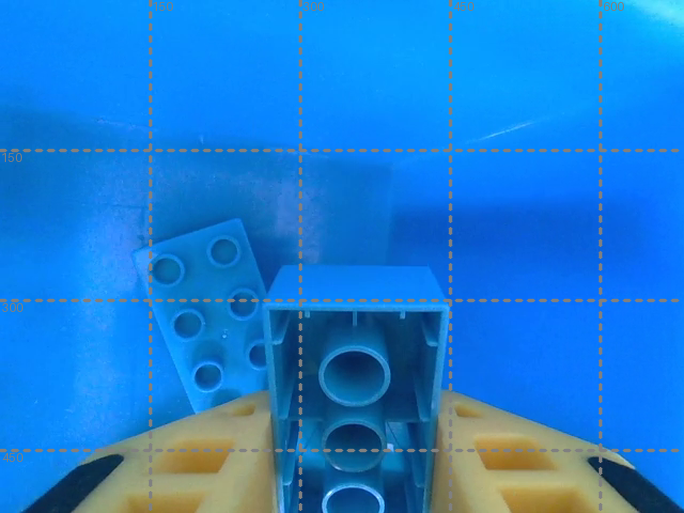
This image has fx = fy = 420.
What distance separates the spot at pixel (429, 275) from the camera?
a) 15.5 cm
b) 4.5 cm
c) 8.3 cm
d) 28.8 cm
c)
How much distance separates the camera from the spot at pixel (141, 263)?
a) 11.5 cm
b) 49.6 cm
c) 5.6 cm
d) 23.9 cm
a)
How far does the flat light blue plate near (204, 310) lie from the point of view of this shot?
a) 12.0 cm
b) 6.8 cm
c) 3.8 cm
a)
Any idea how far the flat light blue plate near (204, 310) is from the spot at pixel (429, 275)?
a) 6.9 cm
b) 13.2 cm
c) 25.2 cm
a)
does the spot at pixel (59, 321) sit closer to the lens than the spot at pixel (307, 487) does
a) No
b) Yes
a)
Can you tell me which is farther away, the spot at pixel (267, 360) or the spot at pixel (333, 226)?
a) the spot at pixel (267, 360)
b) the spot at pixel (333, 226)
b)
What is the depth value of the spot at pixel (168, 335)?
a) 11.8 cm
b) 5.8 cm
a)
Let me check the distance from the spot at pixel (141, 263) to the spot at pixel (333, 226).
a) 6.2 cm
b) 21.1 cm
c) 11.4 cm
a)
